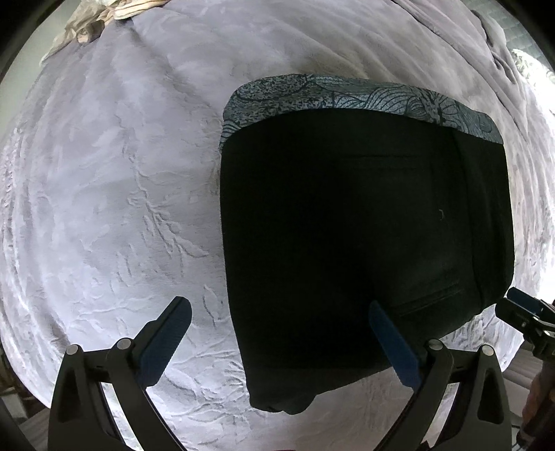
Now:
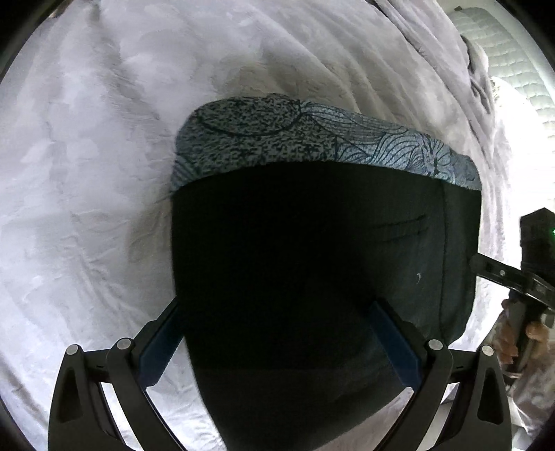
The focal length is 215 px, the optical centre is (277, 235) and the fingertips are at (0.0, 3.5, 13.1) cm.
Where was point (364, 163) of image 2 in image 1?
[359, 108]
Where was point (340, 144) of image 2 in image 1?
[336, 95]
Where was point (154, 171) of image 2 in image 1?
[209, 140]
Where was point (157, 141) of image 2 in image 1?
[210, 120]
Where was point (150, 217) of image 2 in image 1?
[206, 172]
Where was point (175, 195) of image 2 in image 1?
[223, 145]
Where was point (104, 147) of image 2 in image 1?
[168, 128]
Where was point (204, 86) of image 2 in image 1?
[242, 80]
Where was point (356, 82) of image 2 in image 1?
[367, 62]
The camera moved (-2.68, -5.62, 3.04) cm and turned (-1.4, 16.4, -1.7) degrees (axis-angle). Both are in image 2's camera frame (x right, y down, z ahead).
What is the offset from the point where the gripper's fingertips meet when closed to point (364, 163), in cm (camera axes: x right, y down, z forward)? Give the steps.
Match in image 1: (359, 108)
Lens distortion: too large to triangulate
Depth by eye ≈ 12.0 cm
Right of the camera ≈ 5.4 cm
Down from the camera ≈ -4.5 cm
From the fingertips = (right, down, depth) - fingertips = (5.4, -4.5, 12.0) - (0.0, 3.5, 13.1) = (5.4, -8.0, -1.1) cm
Would the fingertips close on that exact spot? no
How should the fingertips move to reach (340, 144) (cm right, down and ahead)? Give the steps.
Match in image 1: (336, 95)
Lens distortion: too large to triangulate
Depth by eye ≈ 11.3 cm
Right of the camera ≈ 3.7 cm
Down from the camera ≈ -5.3 cm
From the fingertips = (right, down, depth) - fingertips = (3.7, -5.3, 11.3) - (0.0, 3.5, 13.1) = (3.7, -8.8, -1.8) cm
Would the fingertips close on that exact spot? no
